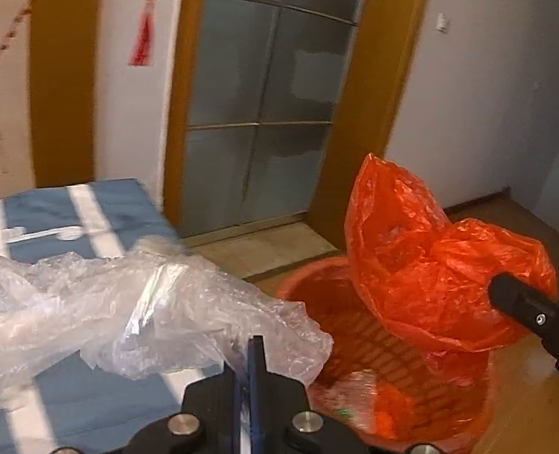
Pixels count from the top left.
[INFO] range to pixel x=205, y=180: 1.53 metres
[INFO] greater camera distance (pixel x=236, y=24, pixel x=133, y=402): Pixel x=236, y=24
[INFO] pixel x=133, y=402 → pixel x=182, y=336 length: 0.18 metres
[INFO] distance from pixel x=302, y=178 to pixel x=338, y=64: 0.59 metres
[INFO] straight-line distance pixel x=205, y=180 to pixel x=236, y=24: 0.64 metres
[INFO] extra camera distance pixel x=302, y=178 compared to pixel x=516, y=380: 0.52 metres
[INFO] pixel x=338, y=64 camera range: 1.61 metres
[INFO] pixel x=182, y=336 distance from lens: 0.12 metres
